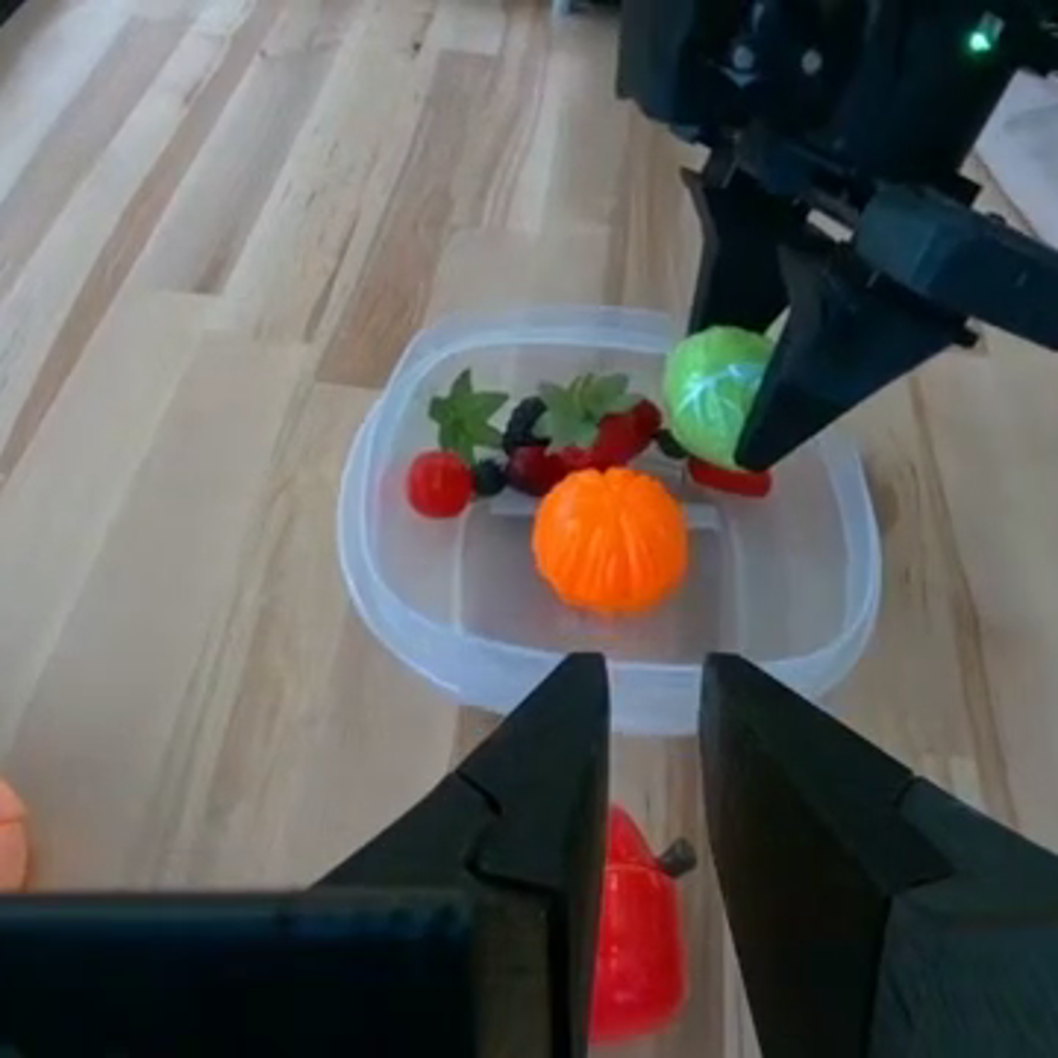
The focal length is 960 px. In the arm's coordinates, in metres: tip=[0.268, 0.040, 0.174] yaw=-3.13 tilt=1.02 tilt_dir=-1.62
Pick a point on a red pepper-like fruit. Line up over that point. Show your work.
Red pepper-like fruit: pixel (639, 936)
Where the gripper would land: (555, 1043)
Error right in the picture ~ 0.018 m
Error up in the picture ~ 0.018 m
Picture right, in the arm's axes = (cos(yaw), sin(yaw)) = (cos(-3.13), sin(-3.13)) = (-1.000, -0.012)
Picture up, in the arm's axes = (-sin(yaw), cos(yaw)) = (0.012, -1.000)
Move = error right * picture right + error up * picture up = 0.018 * (-1.000, -0.012) + 0.018 * (0.012, -1.000) = (-0.018, -0.018) m
Goal = tip + move = (0.268, 0.040) + (-0.018, -0.018) = (0.250, 0.022) m
Length of the move = sqrt((-0.018)**2 + (-0.018)**2) = 0.025 m
Lined up before the move (within 0.02 m)? 0.025 >= 0.02, so no
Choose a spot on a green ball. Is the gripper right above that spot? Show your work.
Green ball: pixel (715, 362)
Where the gripper would land: (555, 1043)
Error right in the picture ~ 0.043 m
Error up in the picture ~ 0.189 m
Picture right, in the arm's axes = (cos(yaw), sin(yaw)) = (cos(-3.13), sin(-3.13)) = (-1.000, -0.012)
Picture up, in the arm's axes = (-sin(yaw), cos(yaw)) = (0.012, -1.000)
Move = error right * picture right + error up * picture up = 0.043 * (-1.000, -0.012) + 0.189 * (0.012, -1.000) = (-0.041, -0.190) m
Goal = tip + move = (0.268, 0.040) + (-0.041, -0.190) = (0.227, -0.150) m
Length of the move = sqrt((-0.041)**2 + (-0.190)**2) = 0.194 m
Lined up (within 0.02 m)? 0.194 >= 0.02, so no
